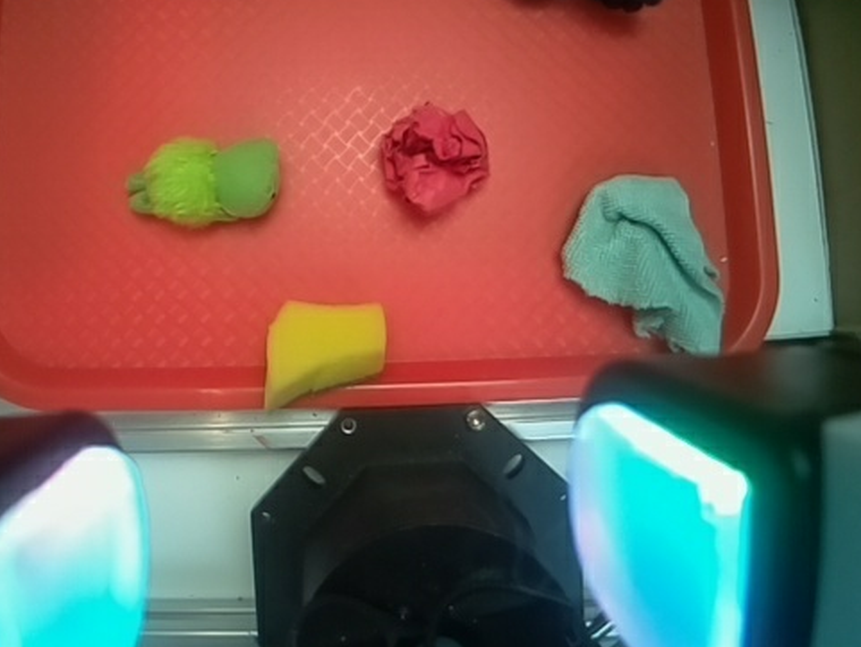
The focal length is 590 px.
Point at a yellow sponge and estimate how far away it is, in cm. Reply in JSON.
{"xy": [324, 348], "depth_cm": 27.3}
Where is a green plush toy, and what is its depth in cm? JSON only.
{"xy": [206, 183], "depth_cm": 27.6}
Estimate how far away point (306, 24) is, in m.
0.307
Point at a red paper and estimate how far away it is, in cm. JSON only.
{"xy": [435, 156], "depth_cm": 26.2}
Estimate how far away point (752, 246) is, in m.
0.292
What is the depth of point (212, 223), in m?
0.297
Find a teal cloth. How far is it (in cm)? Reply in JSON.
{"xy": [647, 260], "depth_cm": 27.7}
